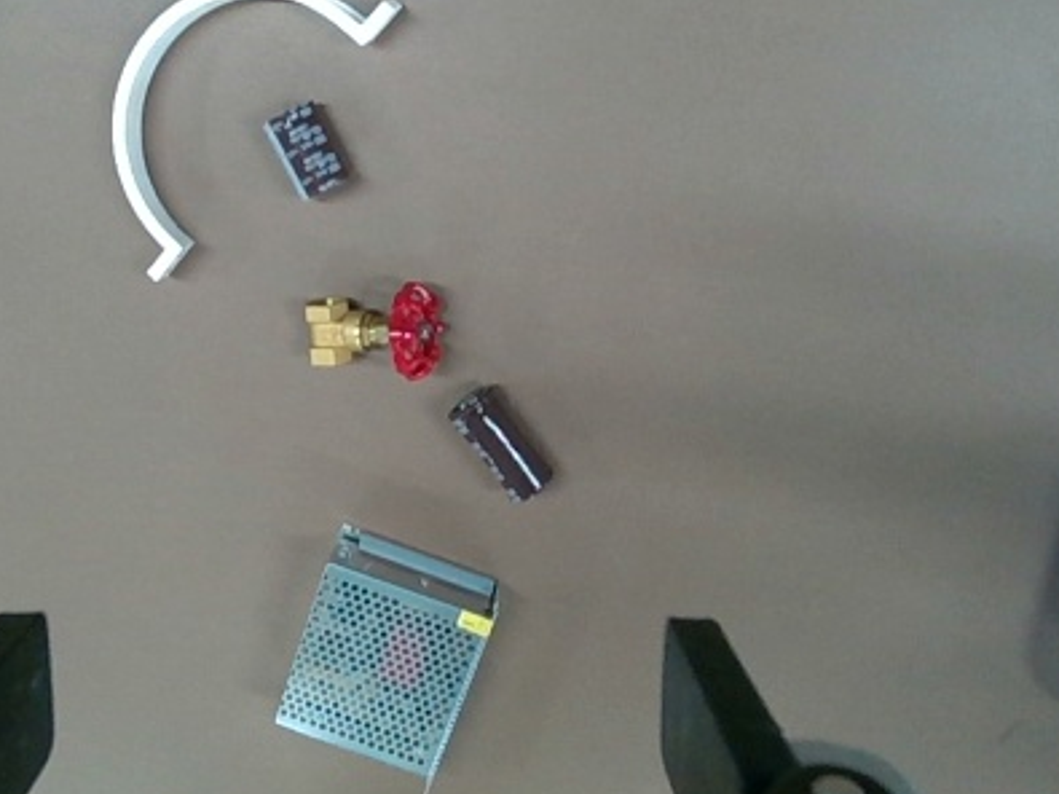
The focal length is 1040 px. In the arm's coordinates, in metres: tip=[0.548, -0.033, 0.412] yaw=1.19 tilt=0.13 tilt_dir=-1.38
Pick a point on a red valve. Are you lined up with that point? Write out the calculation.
Red valve: pixel (403, 331)
Where the gripper would land: (483, 276)
Offset right in the picture ~ -0.040 m
Offset up in the picture ~ -0.021 m
Picture right, in the arm's axes = (cos(yaw), sin(yaw)) = (cos(1.19), sin(1.19)) = (0.372, 0.928)
Picture up, in the arm's axes = (-sin(yaw), cos(yaw)) = (-0.928, 0.372)
Move = offset right * picture right + offset up * picture up = -0.040 * (0.372, 0.928) + (-0.021) * (-0.928, 0.372) = (0.005, -0.045) m
Target = tip + move = (0.548, -0.033) + (0.005, -0.045) = (0.553, -0.078) m
Distance to move = sqrt(0.005**2 + (-0.045)**2) = 0.045 m
Lined up (within 0.02 m)? 0.045 >= 0.02, so no
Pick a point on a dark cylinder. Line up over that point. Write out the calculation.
Dark cylinder: pixel (500, 446)
Where the gripper would land: (483, 276)
Offset right in the picture ~ 0.009 m
Offset up in the picture ~ -0.091 m
Picture right, in the arm's axes = (cos(yaw), sin(yaw)) = (cos(1.19), sin(1.19)) = (0.372, 0.928)
Picture up, in the arm's axes = (-sin(yaw), cos(yaw)) = (-0.928, 0.372)
Move = offset right * picture right + offset up * picture up = 0.009 * (0.372, 0.928) + (-0.091) * (-0.928, 0.372) = (0.088, -0.026) m
Target = tip + move = (0.548, -0.033) + (0.088, -0.026) = (0.636, -0.059) m
Distance to move = sqrt(0.088**2 + (-0.026)**2) = 0.092 m
Lined up before moving (within 0.02 m)? 0.092 >= 0.02, so no
